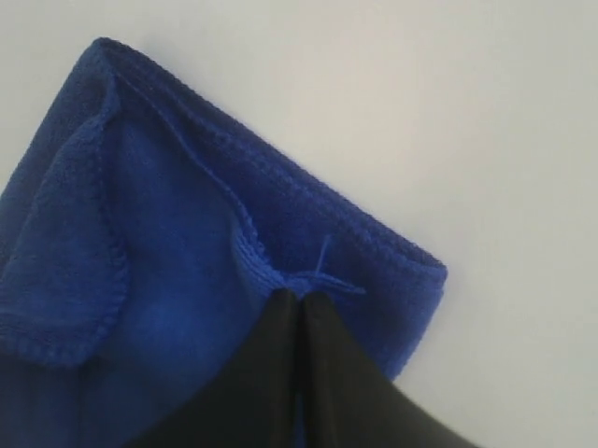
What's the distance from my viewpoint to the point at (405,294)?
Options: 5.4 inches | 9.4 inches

5.4 inches

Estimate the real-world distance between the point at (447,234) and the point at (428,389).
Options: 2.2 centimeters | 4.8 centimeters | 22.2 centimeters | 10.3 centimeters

4.8 centimeters

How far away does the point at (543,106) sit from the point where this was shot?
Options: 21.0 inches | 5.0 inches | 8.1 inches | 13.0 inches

5.0 inches

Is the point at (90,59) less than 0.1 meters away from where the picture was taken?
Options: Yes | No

No

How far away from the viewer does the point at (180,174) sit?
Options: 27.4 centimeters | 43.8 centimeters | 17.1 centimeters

17.1 centimeters

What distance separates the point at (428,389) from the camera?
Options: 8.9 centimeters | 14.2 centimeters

14.2 centimeters

